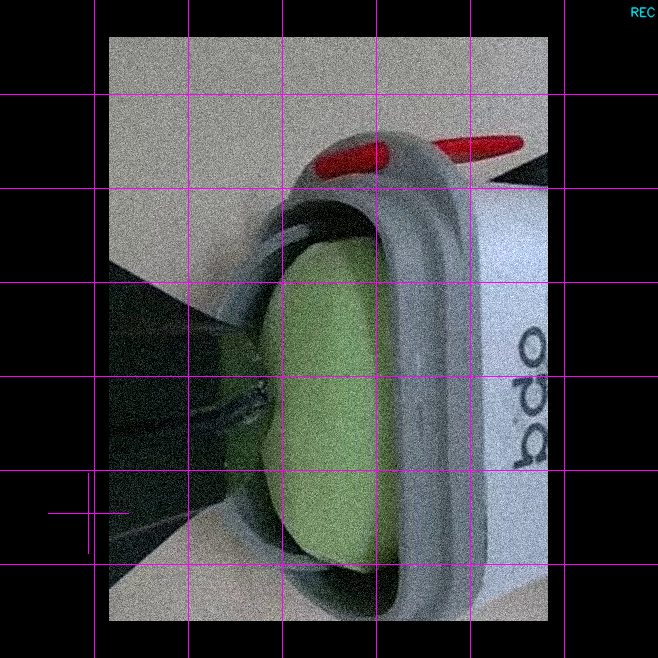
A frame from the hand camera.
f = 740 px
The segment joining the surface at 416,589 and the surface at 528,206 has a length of 6.0 cm.
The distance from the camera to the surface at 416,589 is 10.0 cm.
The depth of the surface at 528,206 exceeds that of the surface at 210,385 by 4.4 cm.
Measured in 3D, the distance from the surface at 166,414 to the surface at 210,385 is 0.7 cm.
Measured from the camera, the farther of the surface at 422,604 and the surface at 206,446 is the surface at 422,604.
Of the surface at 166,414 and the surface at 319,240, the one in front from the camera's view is the surface at 166,414.
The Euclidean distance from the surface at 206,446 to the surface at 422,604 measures 4.6 cm.
